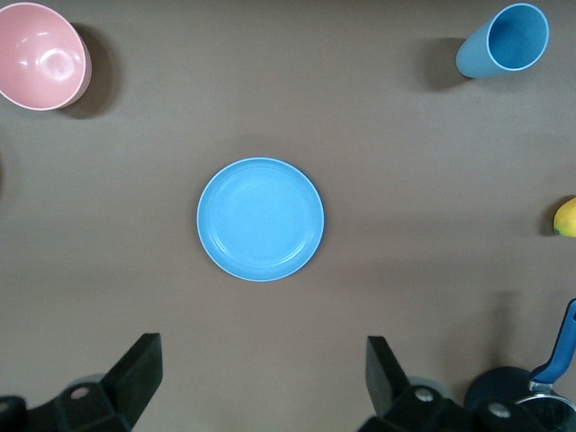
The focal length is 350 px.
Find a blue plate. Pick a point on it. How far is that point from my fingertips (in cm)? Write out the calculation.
Where the fingertips would meet: at (267, 344), depth ≈ 16.4 cm
Blue plate: at (260, 219), depth ≈ 56.4 cm
Forward = object depth − fingertip depth = 56.4 − 16.4 = 40.0 cm
Right of the fingertips ≈ -3.7 cm
Down from the fingertips ≈ -5.7 cm
Total distance = √(forward² + right² + down²) = √(40.0² + (-3.7)² + (-5.7)²) = 40.6 cm
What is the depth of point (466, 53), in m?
0.490
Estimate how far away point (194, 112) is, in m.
0.533
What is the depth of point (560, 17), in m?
0.522
